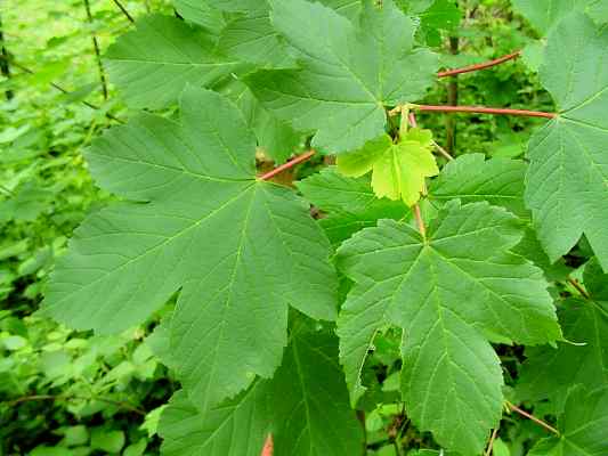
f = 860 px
direct distance the red leaf stalk seen at (x=479, y=65)–the sycamore maple leaf seen at (x=194, y=247)	18.1 cm
the twig seen at (x=78, y=398) camera distance	84.2 cm
depth of the sycamore maple leaf seen at (x=194, y=247)	38.7 cm
sensor-to-red leaf stalk seen at (x=479, y=65) distance	45.0 cm
point (x=14, y=330) vs point (x=321, y=133) nearer camera	point (x=321, y=133)
distance camera to point (x=270, y=194)	39.6 cm
point (x=14, y=330) distance from the twig seen at (x=78, y=398)	9.1 cm
